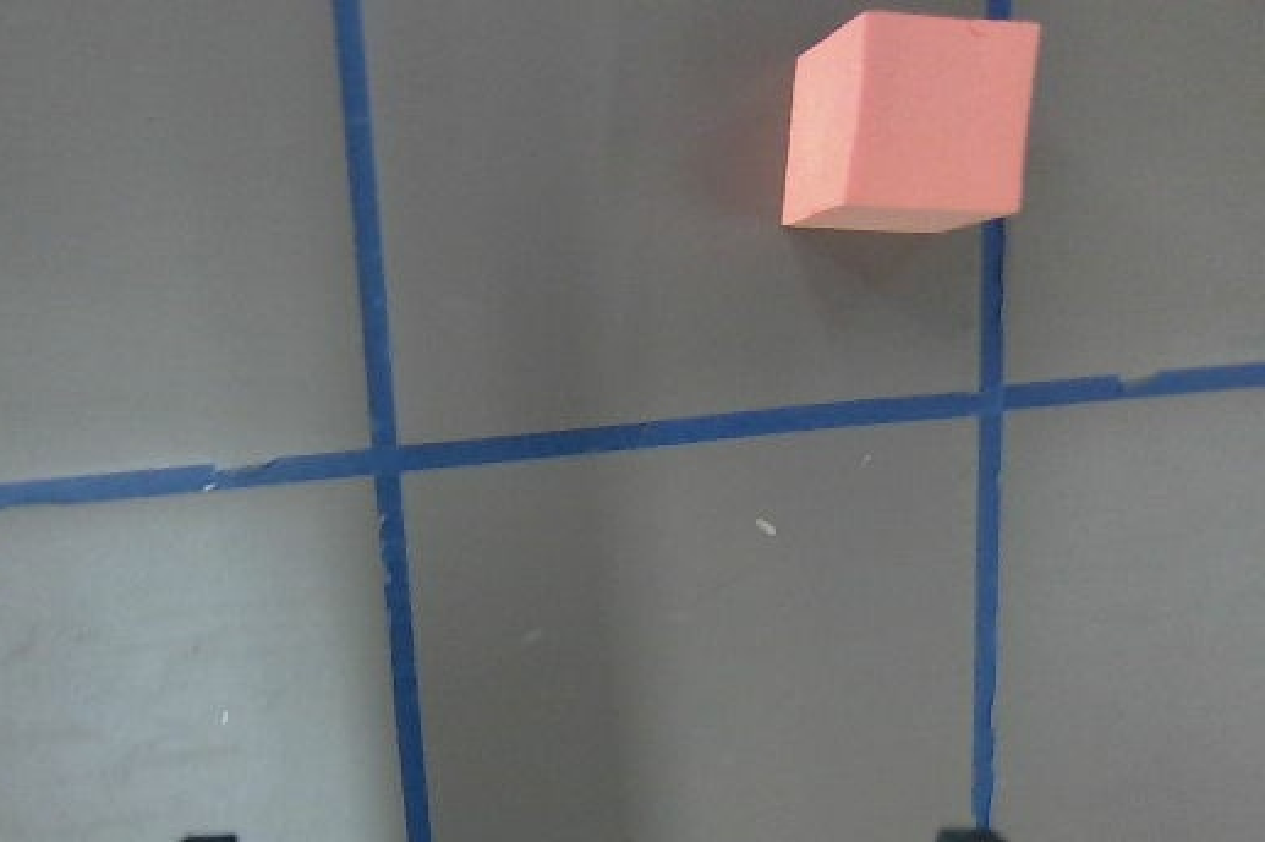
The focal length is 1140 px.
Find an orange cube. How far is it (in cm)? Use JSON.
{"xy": [908, 104], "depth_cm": 37.1}
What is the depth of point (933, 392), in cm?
45.0
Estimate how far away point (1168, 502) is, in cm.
46.9
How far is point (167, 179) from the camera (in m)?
0.407
